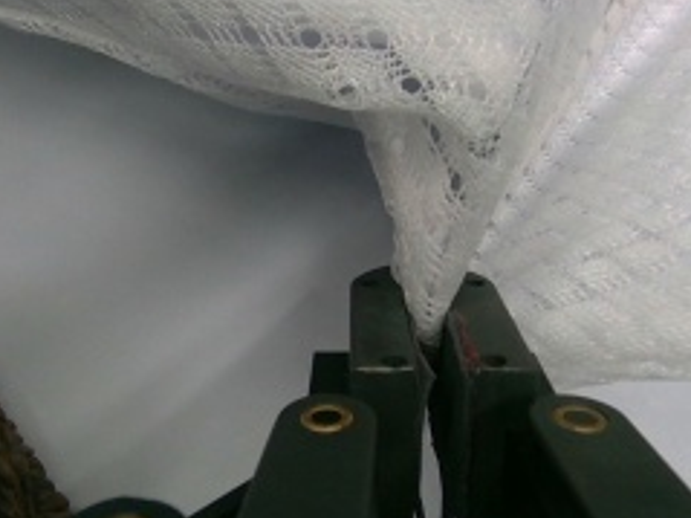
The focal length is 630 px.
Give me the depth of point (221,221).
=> About 12.5 cm.
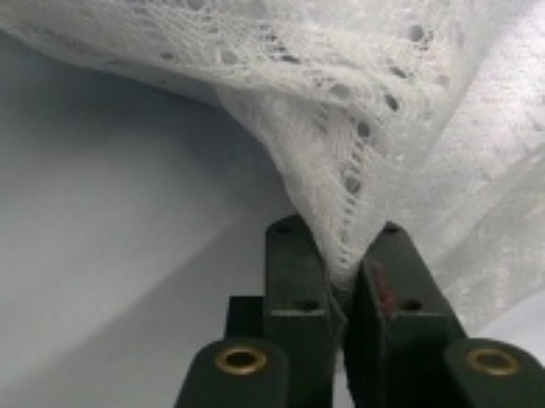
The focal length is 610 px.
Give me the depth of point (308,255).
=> About 8.7 cm.
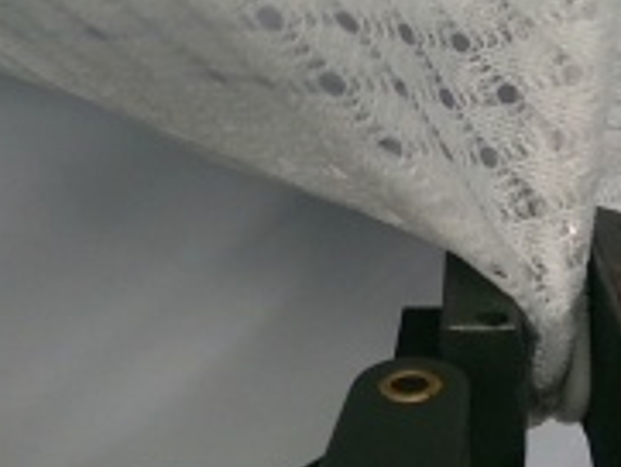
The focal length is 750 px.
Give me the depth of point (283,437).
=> About 13.8 cm.
